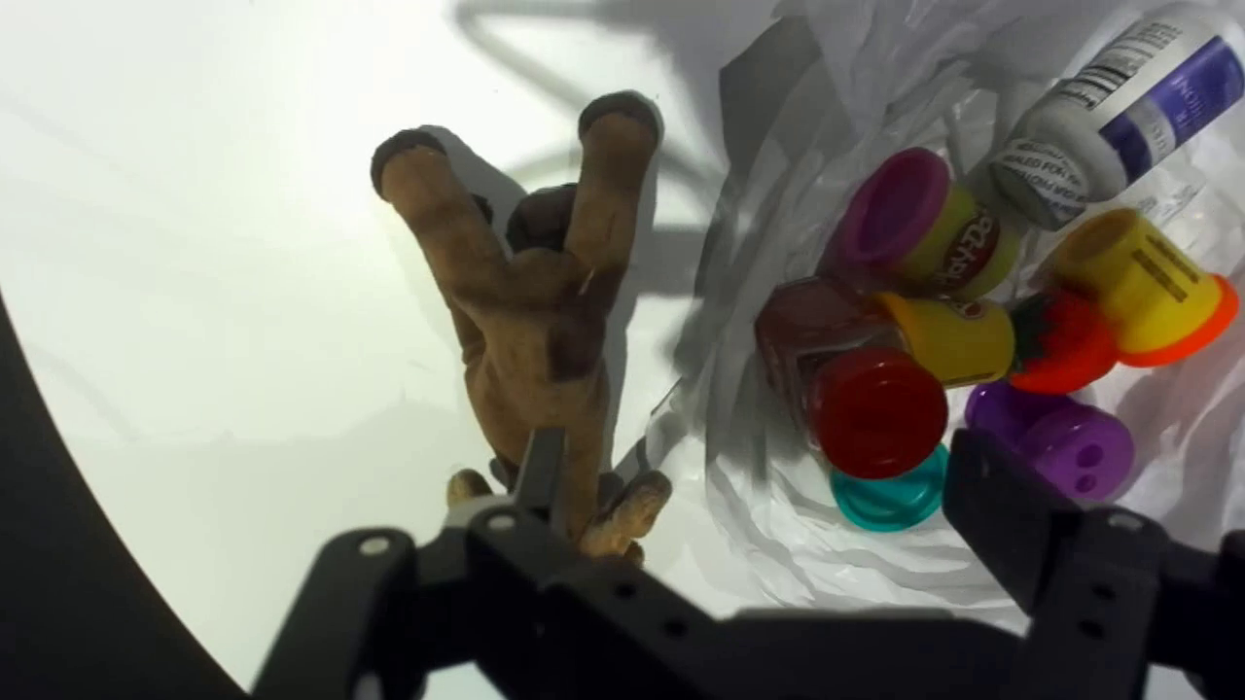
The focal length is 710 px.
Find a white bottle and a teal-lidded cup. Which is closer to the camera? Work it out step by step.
White bottle: at (1160, 81), depth ≈ 26.0 cm
Teal-lidded cup: at (883, 504), depth ≈ 30.1 cm
Comparison: 26.0 < 30.1
Closer: white bottle
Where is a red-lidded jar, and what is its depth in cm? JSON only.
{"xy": [862, 397], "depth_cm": 23.0}
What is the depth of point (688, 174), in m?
0.311
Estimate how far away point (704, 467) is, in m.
0.303
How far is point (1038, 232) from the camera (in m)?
0.321
